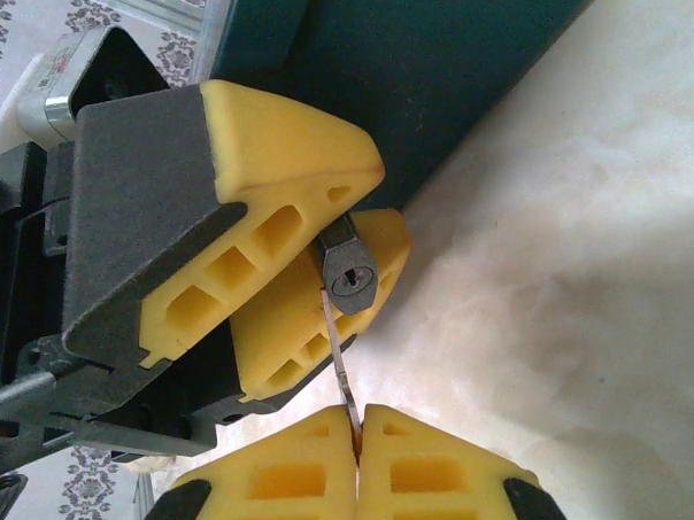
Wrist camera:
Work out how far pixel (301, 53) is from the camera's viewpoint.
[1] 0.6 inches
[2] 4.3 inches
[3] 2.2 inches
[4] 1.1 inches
2
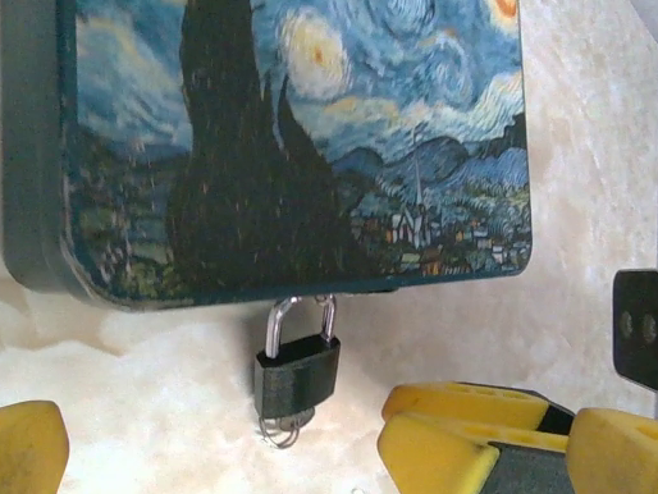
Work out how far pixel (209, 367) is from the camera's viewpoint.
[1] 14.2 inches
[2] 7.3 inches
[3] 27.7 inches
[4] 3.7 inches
2
